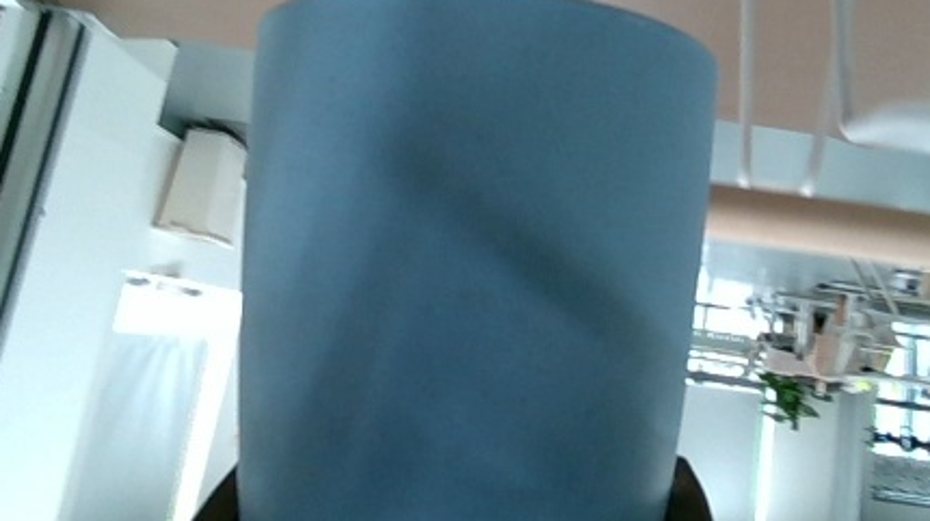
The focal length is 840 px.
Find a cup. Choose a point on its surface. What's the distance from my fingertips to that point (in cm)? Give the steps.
Where the fingertips would meet: pixel (464, 486), depth ≈ 16.4 cm
Cup: pixel (468, 336), depth ≈ 10.1 cm
Forward = object depth - fingertip depth = 10.1 - 16.4 = -6.3 cm
Right of the fingertips ≈ 0.4 cm
Down from the fingertips ≈ -4.2 cm
Distance = √(forward² + right² + down²) = √((-6.3)² + 0.4² + (-4.2)²) = 7.6 cm
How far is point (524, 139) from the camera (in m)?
0.10
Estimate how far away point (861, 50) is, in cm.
49.9
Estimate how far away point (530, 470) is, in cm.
10.3
